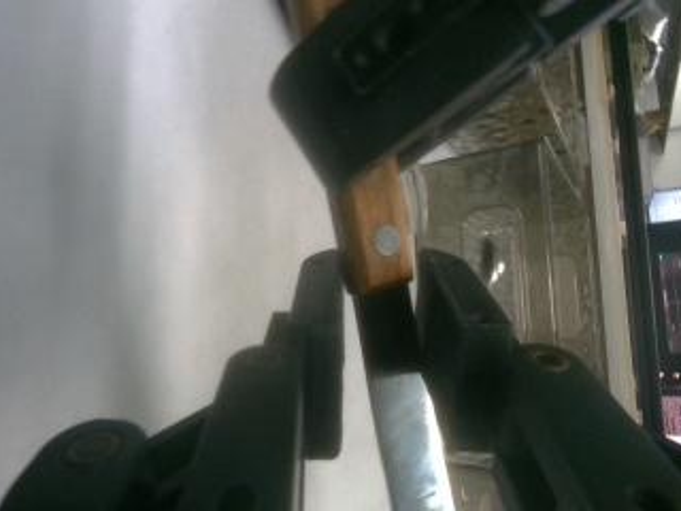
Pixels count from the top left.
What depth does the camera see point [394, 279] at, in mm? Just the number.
77

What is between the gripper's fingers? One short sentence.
A tool with a wooden handle and a metal blade is between the fingers.

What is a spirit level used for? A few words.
Checking surfaces are level

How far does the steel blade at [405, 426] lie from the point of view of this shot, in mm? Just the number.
84

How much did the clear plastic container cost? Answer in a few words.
Can't tell from the photo

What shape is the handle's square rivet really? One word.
Round

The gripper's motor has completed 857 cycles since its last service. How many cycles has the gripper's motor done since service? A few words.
857 cycles

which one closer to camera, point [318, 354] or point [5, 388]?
point [318, 354]

